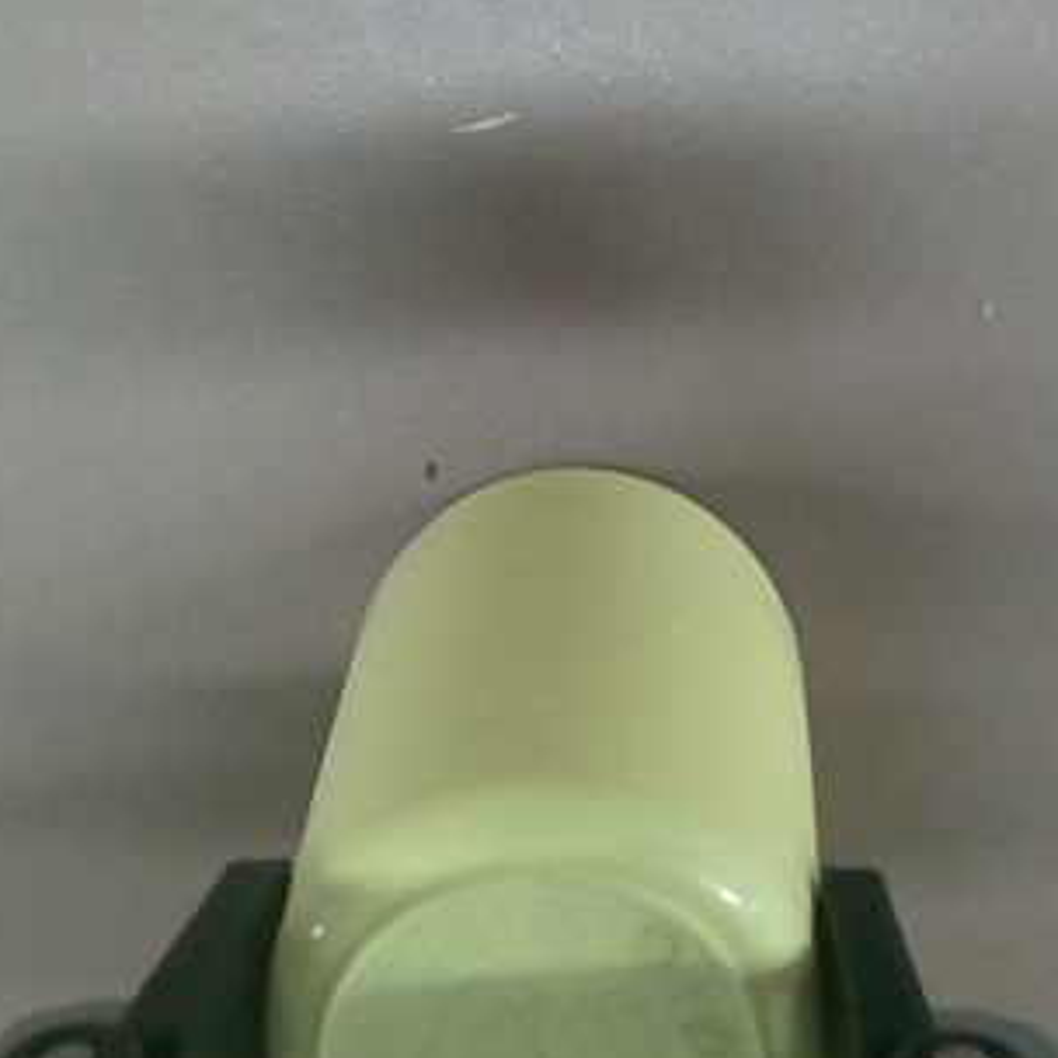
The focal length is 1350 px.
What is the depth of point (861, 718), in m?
0.21
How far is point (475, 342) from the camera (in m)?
0.20
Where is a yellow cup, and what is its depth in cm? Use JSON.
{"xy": [548, 1045], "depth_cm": 13.1}
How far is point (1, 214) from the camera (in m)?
0.20
